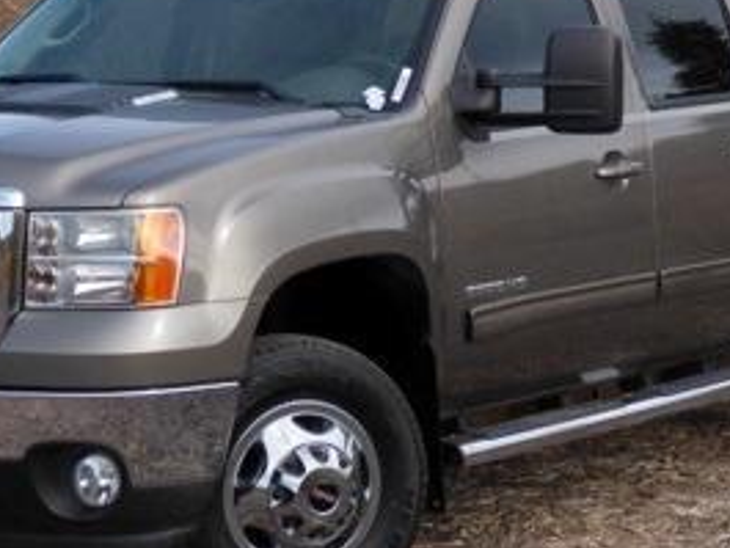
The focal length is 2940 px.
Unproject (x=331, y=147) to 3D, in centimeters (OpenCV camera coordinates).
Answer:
(-8, -32, 740)

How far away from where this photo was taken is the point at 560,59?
768 centimetres

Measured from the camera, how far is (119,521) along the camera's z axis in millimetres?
6907

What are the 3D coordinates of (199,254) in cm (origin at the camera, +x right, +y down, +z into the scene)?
(-39, -5, 696)

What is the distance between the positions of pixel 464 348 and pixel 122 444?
4.16 feet

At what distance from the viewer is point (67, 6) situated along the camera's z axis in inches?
344

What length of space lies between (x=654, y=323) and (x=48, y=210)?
7.45 ft

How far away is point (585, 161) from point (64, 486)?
2040 mm

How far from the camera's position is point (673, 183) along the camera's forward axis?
8.54 meters

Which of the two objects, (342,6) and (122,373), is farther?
(342,6)

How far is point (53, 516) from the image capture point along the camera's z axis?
6909 mm

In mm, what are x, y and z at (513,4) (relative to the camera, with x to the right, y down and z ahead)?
(418, -759, 8275)

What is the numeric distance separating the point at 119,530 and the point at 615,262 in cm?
198

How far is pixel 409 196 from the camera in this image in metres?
7.55

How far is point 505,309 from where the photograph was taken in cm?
789

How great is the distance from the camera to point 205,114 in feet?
24.9

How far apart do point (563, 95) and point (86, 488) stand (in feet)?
5.59

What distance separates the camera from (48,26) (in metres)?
8.67

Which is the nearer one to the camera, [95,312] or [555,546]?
[95,312]

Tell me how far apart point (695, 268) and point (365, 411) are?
1.65 meters
